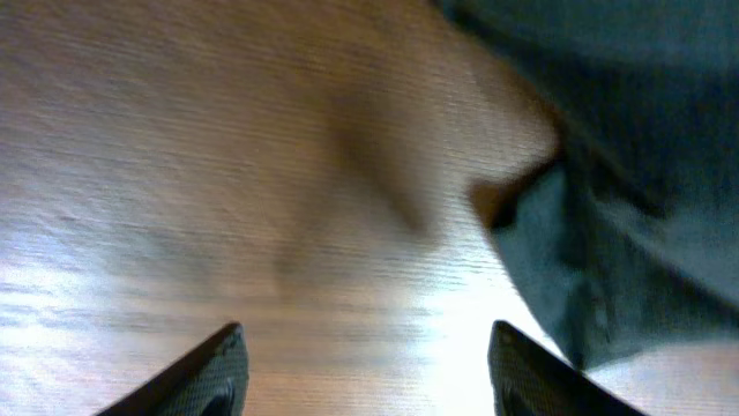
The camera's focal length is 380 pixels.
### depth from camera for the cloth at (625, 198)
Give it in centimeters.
11.3cm

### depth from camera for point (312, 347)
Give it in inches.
4.7in

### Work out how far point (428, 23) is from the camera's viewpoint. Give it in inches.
3.4in

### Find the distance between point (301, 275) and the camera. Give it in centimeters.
10.8cm

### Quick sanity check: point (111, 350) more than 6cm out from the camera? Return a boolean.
True

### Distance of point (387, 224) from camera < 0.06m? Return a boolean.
False

